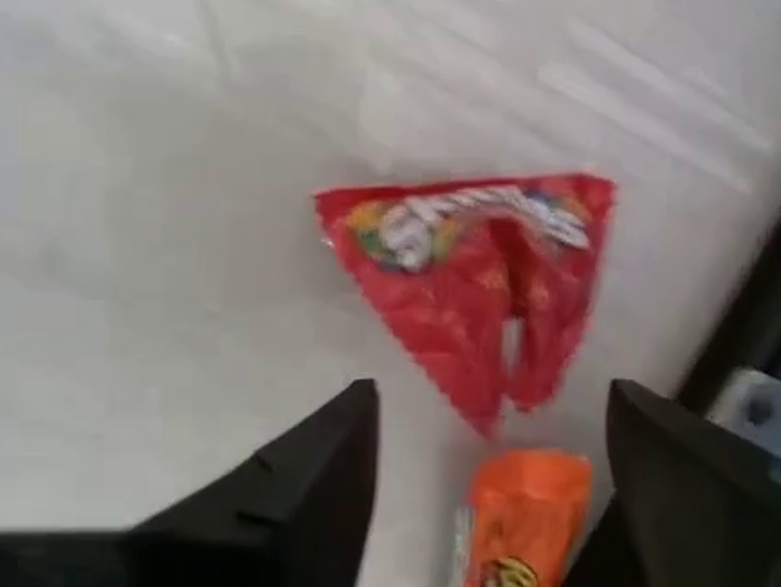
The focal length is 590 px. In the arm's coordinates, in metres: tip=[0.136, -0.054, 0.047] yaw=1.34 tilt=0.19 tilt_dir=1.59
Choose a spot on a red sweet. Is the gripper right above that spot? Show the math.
Red sweet: pixel (478, 280)
Where the gripper would land: (464, 337)
Offset right in the image ≈ 0.004 m
Offset up in the image ≈ 0.014 m
Image right, in the arm's axes = (cos(yaw), sin(yaw)) = (cos(1.34), sin(1.34)) = (0.229, 0.973)
Image up, in the arm's axes = (-sin(yaw), cos(yaw)) = (-0.973, 0.229)
Move = offset right × image right + offset up × image up = 0.004 × (0.229, 0.973) + 0.014 × (-0.973, 0.229) = (-0.013, 0.007) m
New position = tip + move = (0.136, -0.054) + (-0.013, 0.007) = (0.123, -0.047) m
Distance to move = √((-0.013)² + 0.007²) = 0.015 m
Lined up (within 0.02 m)? 0.015 < 0.02, so yes
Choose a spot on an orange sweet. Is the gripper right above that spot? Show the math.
Orange sweet: pixel (518, 560)
Where the gripper would land: (464, 337)
Offset right in the image ≈ 0.019 m
Offset up in the image ≈ -0.075 m
Image right, in the arm's axes = (cos(yaw), sin(yaw)) = (cos(1.34), sin(1.34)) = (0.229, 0.973)
Image up, in the arm's axes = (-sin(yaw), cos(yaw)) = (-0.973, 0.229)
Move = offset right × image right + offset up × image up = 0.019 × (0.229, 0.973) + (-0.075) × (-0.973, 0.229) = (0.077, 0.001) m
New position = tip + move = (0.136, -0.054) + (0.077, 0.001) = (0.213, -0.053) m
Distance to move = √(0.077² + 0.001²) = 0.077 m
Lined up (within 0.02 m)? 0.077 ≥ 0.02, so no
